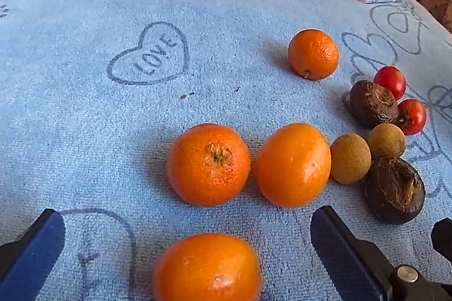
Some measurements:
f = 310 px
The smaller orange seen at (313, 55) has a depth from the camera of 20 cm.
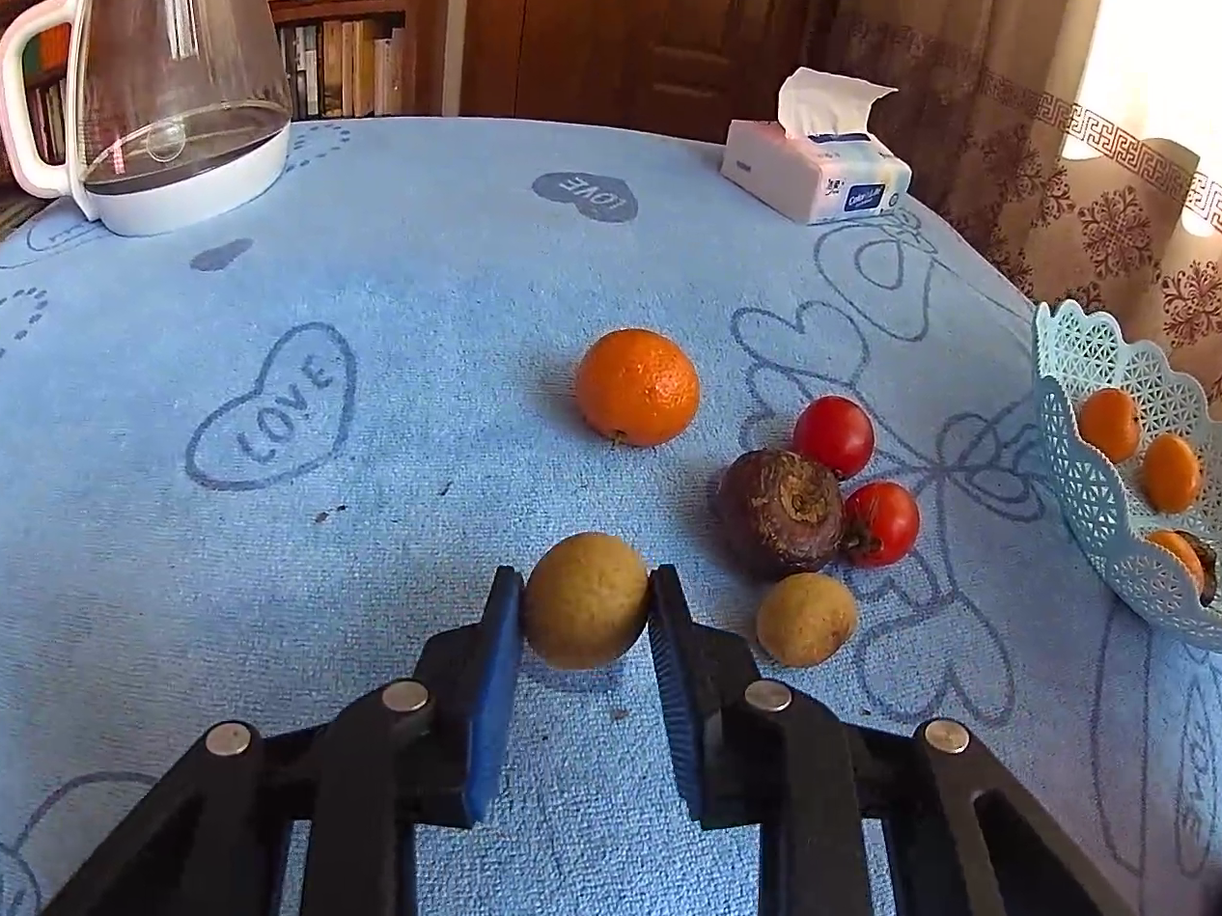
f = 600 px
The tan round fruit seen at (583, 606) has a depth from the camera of 11 cm.
